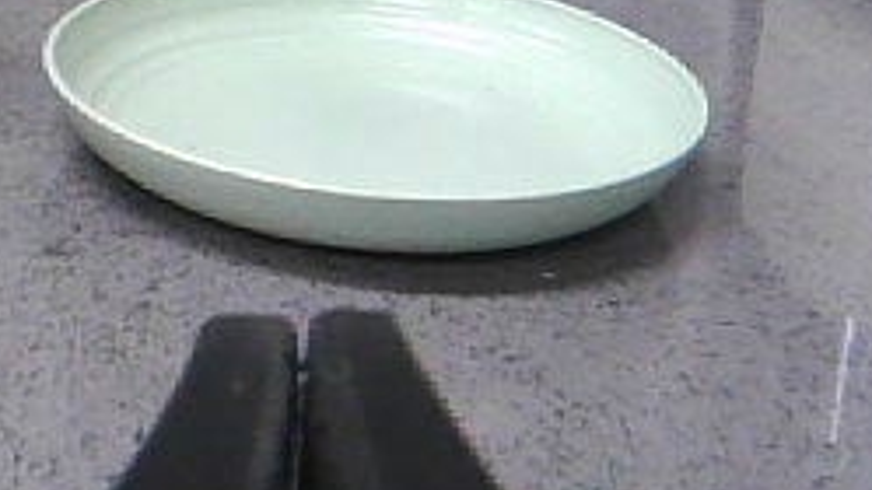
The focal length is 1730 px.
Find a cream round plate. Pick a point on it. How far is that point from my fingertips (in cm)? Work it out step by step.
Where the fingertips would meet: pixel (309, 441), depth ~ 12.0 cm
Cream round plate: pixel (351, 106), depth ~ 54.7 cm
Forward = object depth - fingertip depth = 54.7 - 12.0 = 42.7 cm
Right of the fingertips ~ 1.4 cm
Down from the fingertips ~ 0.1 cm
Total distance = sqrt(forward**2 + right**2 + down**2) = sqrt(42.7**2 + 1.4**2 + 0.1**2) = 42.7 cm
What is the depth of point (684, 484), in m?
0.372
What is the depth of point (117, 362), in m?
0.400
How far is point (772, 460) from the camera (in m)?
0.384
